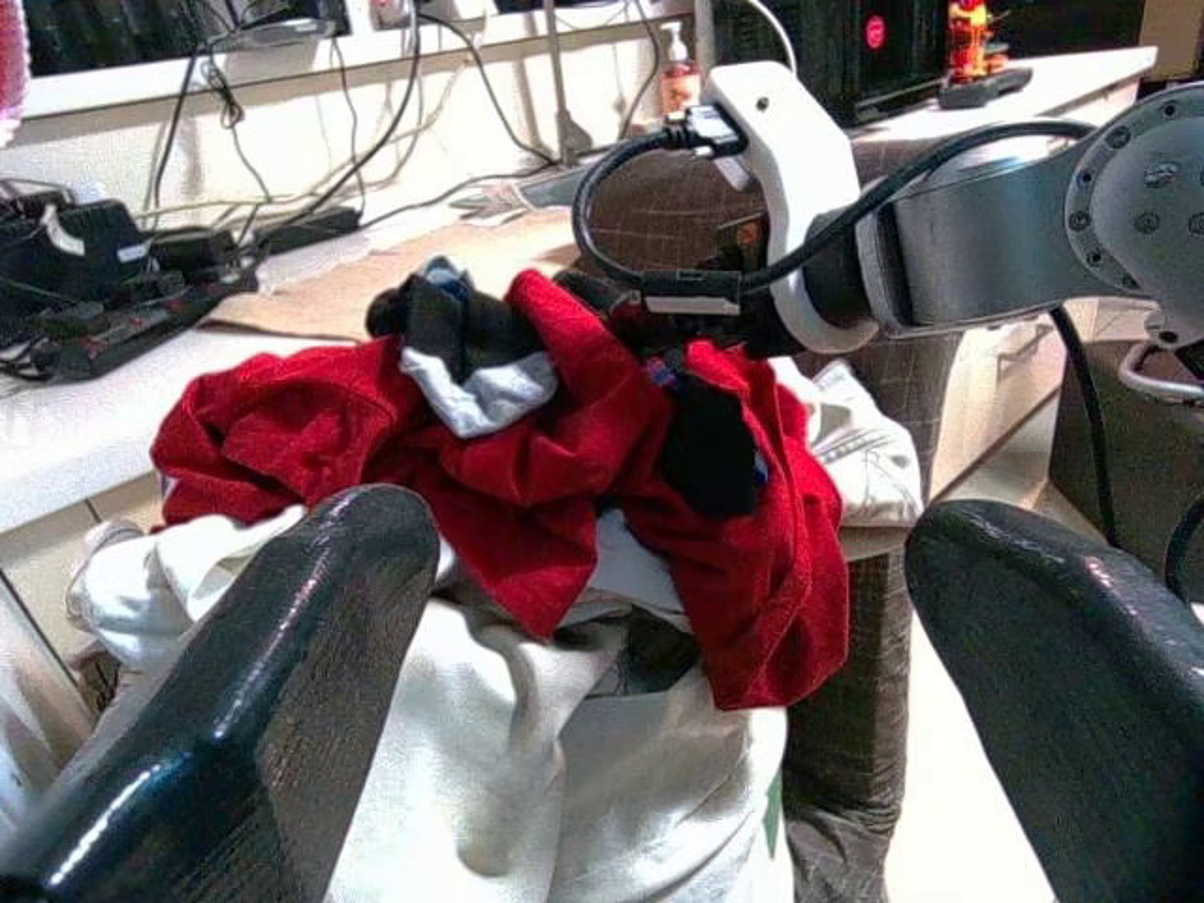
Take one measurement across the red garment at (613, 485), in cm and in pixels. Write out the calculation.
Actual size ≈ 29.3 cm
Edge pixels: (247, 362), (844, 563)
Apparent size = sqrt((844 - 247)^2 + (563 - 362)^2) = 630 px
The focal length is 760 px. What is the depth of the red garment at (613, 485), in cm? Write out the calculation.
Depth = focal length * actual size / apparent size = 760 * 29.3 / 630 = 35.3 cm
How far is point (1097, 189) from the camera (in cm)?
21.3
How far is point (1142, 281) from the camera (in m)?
0.21
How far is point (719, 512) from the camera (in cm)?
32.1
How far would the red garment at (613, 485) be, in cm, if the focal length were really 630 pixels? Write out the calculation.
Depth = focal length * actual size / apparent size = 630 * 29.3 / 630 = 29.3 cm
